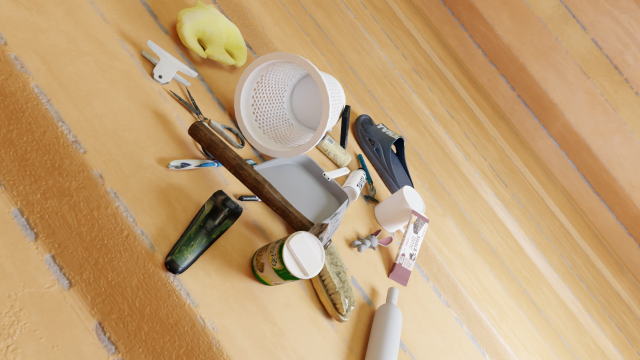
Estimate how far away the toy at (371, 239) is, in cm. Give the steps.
Opposite edges: (356, 249), (392, 237)
True span across the view ≈ 8.0 cm
Span in pixels = sqrt((392 - 356)^2 + (249 - 237)^2) = 38 px
Focal length ≈ 460 px
Depth = focal length * true span / span in pixels = 460 * 8.0 / 38 = 96.8 cm
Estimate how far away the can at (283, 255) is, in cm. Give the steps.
Opposite edges: (254, 276), (322, 246)
True span across the view ≈ 11.1 cm
Span in pixels = sqrt((322 - 254)^2 + (276 - 246)^2) = 74 px
Depth = focal length * true span / span in pixels = 460 * 11.1 / 74 = 69.0 cm
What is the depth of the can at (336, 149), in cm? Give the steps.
Opposite edges: (321, 139), (348, 164)
True span across the view ≈ 8.4 cm
Span in pixels = sqrt((348 - 321)^2 + (164 - 139)^2) = 37 px
Depth = focal length * true span / span in pixels = 460 * 8.4 / 37 = 104.4 cm
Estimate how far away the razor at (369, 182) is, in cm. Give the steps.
Opposite edges: (359, 154), (372, 202)
True span across the view ≈ 12.1 cm
Span in pixels = sqrt((372 - 359)^2 + (202 - 154)^2) = 50 px
Depth = focal length * true span / span in pixels = 460 * 12.1 / 50 = 111.3 cm
